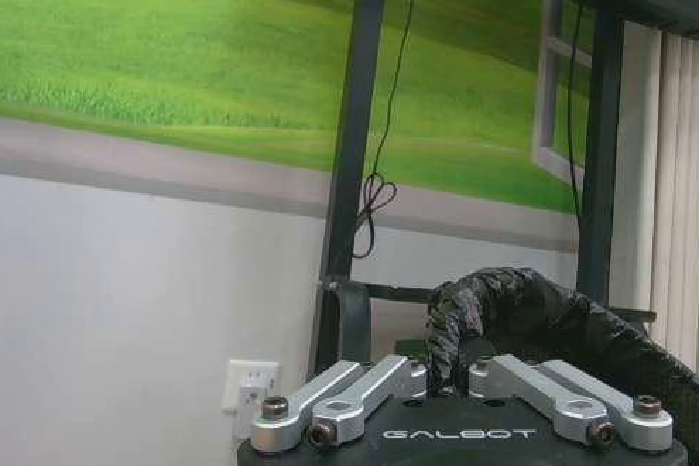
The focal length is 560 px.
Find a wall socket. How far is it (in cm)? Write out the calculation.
Position in the image: (246, 373)
Edge pixels: (225, 386), (276, 386)
Size in the image = 276 − 225 = 51 px
Real size ≈ 8.2 cm
Distance from the camera = focal length × real size / size in the image = 560 × 8.2 / 51 = 90.0 cm
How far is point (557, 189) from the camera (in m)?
1.197
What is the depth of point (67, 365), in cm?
83.7
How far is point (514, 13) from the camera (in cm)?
118.1
